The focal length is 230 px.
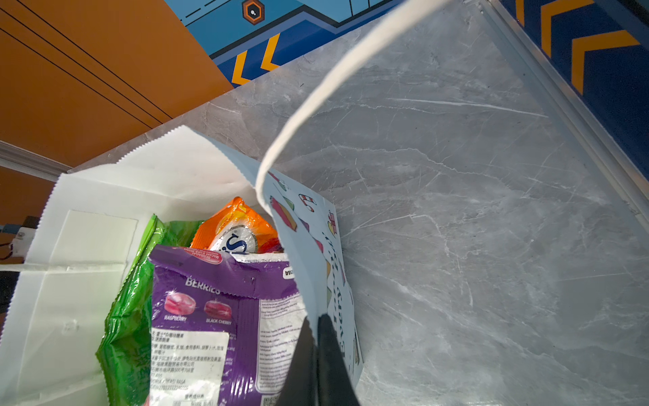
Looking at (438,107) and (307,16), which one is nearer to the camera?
(438,107)

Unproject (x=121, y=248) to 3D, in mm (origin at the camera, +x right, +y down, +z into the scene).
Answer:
(-163, 41, 191)

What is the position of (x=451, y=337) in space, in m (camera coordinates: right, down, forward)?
(0.169, 0.165, 0.285)

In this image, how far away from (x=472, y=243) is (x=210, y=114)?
594mm

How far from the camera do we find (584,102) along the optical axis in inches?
14.19

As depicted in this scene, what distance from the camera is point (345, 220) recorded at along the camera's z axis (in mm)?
374

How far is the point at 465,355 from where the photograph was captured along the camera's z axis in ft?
0.904

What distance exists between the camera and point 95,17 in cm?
41.4

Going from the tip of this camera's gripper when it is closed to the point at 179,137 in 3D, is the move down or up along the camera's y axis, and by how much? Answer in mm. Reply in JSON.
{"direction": "up", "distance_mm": 84}

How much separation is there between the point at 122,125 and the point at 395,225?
738mm

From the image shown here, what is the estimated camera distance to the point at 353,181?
391mm

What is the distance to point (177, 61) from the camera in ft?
1.665

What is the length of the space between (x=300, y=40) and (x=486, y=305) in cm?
57.2

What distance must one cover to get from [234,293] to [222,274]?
0.015m

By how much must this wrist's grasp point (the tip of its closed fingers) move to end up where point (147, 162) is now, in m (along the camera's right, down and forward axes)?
(-0.121, -0.073, 0.070)

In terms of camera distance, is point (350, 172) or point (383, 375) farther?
point (350, 172)

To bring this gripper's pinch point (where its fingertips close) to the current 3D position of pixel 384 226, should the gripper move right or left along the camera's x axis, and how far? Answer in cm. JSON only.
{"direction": "right", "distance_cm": 10.6}

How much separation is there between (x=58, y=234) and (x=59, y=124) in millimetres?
653

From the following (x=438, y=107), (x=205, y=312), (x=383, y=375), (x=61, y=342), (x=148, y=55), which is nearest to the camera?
(x=205, y=312)

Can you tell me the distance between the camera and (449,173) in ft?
1.136

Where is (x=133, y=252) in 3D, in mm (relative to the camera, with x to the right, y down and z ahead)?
(-157, 45, 196)

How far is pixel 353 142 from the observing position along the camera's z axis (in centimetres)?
41.5

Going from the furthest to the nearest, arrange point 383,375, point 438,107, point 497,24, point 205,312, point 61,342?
point 497,24, point 438,107, point 383,375, point 61,342, point 205,312

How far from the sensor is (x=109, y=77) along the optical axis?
1.665 feet

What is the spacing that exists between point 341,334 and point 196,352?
0.277 ft

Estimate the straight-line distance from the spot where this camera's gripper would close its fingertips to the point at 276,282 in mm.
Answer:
69

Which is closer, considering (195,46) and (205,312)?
(205,312)
